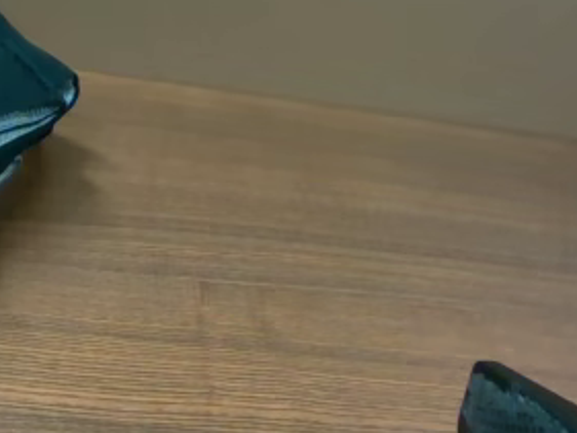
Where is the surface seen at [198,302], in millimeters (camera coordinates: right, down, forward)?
(-51, 47, 371)

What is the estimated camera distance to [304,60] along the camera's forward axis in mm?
625

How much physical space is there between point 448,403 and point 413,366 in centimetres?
2.5

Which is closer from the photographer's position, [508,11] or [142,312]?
[142,312]

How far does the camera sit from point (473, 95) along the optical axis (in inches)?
27.03

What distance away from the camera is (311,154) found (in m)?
0.558

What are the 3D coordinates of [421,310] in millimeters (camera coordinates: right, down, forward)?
(76, 55, 429)

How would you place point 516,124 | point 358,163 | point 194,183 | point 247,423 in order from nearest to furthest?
point 247,423 < point 194,183 < point 358,163 < point 516,124

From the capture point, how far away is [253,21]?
0.589m

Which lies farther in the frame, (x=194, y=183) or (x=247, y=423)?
(x=194, y=183)

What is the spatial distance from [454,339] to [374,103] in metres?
0.313

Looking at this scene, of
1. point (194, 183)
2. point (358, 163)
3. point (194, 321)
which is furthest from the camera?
point (358, 163)

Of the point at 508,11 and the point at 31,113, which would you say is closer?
the point at 31,113

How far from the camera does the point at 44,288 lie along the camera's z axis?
1.122ft

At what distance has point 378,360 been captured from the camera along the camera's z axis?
38.0 centimetres

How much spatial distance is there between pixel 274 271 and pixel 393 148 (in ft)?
0.782

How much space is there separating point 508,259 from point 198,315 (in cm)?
24.6

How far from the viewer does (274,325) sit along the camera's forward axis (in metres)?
0.377

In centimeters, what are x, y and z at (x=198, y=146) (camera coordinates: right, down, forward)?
(-7.1, -5.5, 51.9)

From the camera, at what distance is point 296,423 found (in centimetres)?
32.6

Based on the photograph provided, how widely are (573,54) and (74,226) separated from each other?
0.513 metres

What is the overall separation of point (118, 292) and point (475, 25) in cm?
43.9

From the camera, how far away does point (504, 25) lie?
64.6 cm
